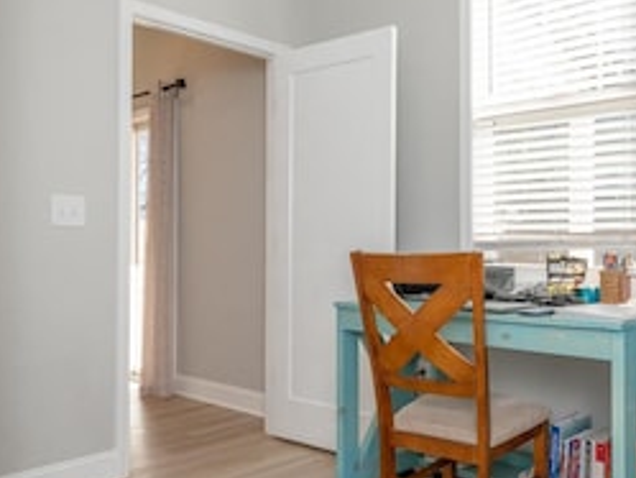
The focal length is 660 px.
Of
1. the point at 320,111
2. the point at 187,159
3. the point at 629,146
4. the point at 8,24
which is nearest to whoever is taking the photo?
the point at 629,146

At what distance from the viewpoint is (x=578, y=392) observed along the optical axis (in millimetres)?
2478

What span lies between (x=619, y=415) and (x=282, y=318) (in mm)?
2026

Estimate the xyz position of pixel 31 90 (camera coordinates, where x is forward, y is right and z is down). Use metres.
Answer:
(2.85, -1.08, -0.59)

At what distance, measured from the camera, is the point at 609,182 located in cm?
241

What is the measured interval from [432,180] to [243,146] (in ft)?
4.83

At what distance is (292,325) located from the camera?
11.1 ft

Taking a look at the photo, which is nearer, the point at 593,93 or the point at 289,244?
the point at 593,93

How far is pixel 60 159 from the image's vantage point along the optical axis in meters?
2.92

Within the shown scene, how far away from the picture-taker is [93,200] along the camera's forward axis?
9.87ft

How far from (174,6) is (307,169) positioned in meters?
0.96

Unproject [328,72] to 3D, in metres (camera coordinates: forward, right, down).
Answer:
(3.24, 0.08, -0.81)

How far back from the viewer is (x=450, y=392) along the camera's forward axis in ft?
6.22

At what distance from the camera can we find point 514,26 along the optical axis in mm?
2739

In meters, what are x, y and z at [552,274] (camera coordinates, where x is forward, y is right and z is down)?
(2.28, 0.86, 0.13)

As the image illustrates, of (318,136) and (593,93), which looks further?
(318,136)

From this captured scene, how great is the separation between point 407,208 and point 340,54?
31.3 inches

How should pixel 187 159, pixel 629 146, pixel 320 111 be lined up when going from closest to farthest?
pixel 629 146 < pixel 320 111 < pixel 187 159

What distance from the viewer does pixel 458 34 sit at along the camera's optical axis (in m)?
2.92

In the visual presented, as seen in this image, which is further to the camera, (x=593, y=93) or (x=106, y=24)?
(x=106, y=24)

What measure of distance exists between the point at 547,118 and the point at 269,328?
175cm

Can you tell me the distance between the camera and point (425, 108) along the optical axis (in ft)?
10.1

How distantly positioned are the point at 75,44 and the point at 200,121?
1532mm
